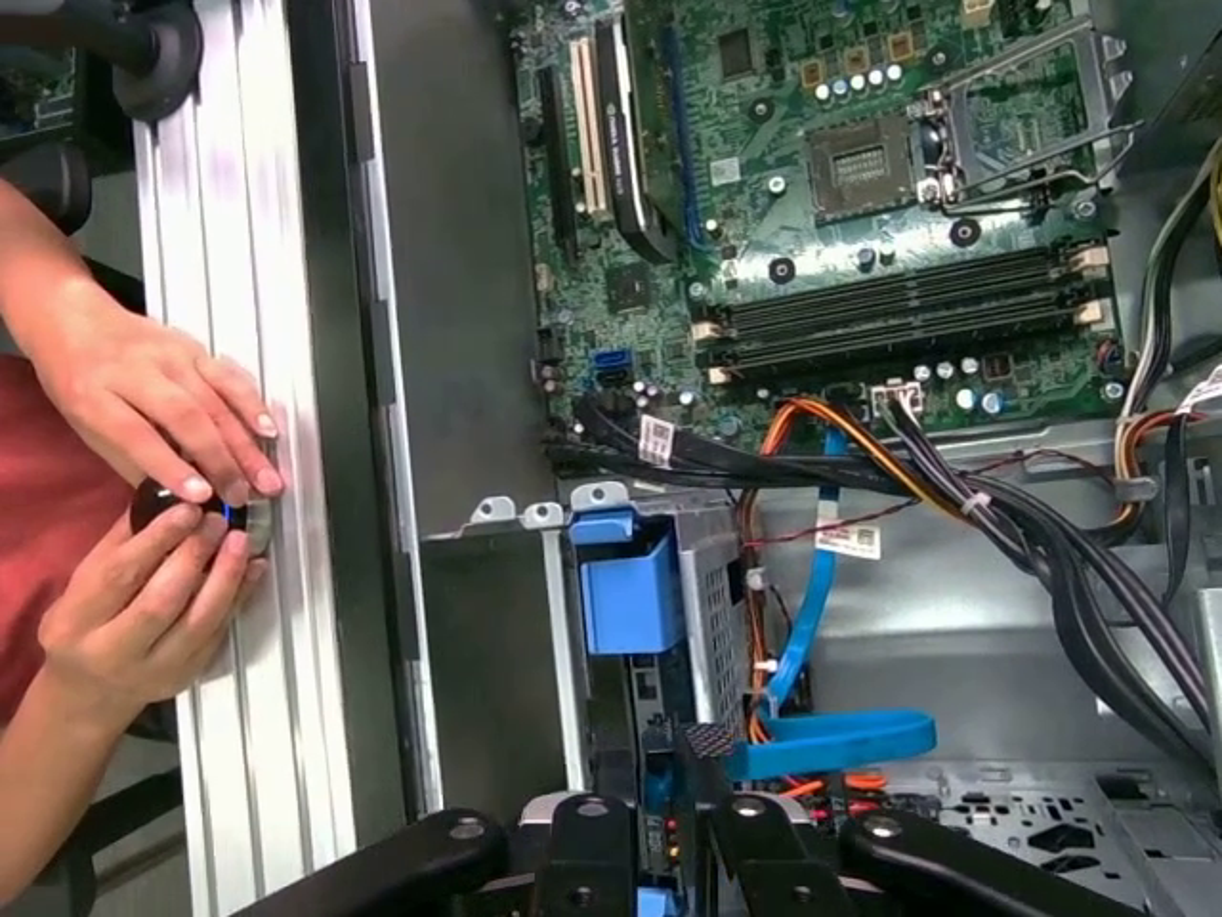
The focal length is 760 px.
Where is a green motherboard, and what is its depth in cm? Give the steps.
Pixel: (795, 262)
Endpoints: (533, 232), (1093, 193)
Size in the image = √((1093 - 533)² + (232 - 193)²) = 561 px
Actual size ≈ 24.4 cm
Distance = focal length × actual size / size in the image = 760 × 24.4 / 561 = 33.1 cm
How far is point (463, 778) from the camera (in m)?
0.257
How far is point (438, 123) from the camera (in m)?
0.284
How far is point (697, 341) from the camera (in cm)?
33.3
